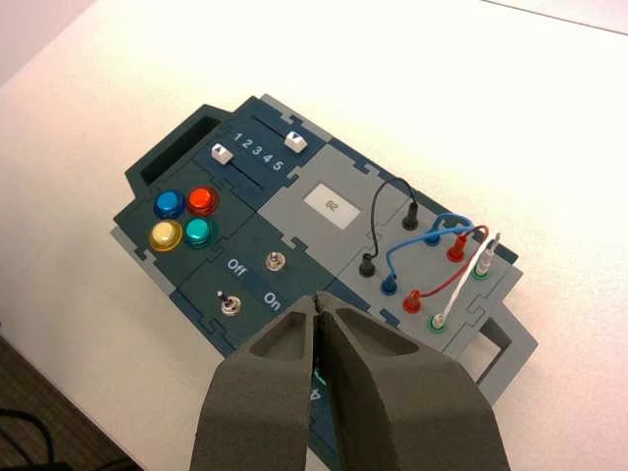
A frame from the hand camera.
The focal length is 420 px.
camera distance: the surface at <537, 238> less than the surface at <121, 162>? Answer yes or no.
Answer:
Yes.
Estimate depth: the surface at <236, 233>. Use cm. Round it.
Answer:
Looking through the camera, the surface at <236, 233> is about 38 centimeters away.
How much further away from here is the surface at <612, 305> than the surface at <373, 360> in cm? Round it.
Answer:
Relative to the camera, the surface at <612, 305> is deeper than the surface at <373, 360> by 32 centimeters.
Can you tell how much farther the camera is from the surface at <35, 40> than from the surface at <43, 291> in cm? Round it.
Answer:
Seen from the camera, the surface at <35, 40> lies further off than the surface at <43, 291> by about 19 centimeters.
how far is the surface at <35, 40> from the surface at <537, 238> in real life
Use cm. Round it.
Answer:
The actual distance between the surface at <537, 238> and the surface at <35, 40> is close to 80 centimeters.
